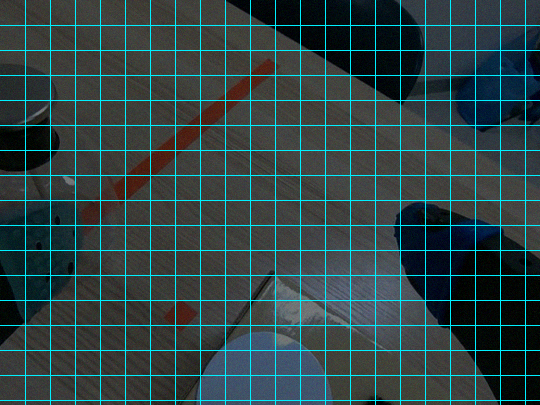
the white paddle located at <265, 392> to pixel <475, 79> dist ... 183 cm
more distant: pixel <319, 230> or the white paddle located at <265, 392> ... Pixel <319, 230>
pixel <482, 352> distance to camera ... 8 cm
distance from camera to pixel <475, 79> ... 166 cm
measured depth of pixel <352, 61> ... 53 cm
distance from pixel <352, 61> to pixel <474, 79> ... 142 cm
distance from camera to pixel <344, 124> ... 47 cm
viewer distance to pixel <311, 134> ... 45 cm
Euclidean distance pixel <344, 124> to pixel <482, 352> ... 41 cm
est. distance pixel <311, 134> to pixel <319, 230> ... 13 cm
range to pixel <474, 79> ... 166 cm
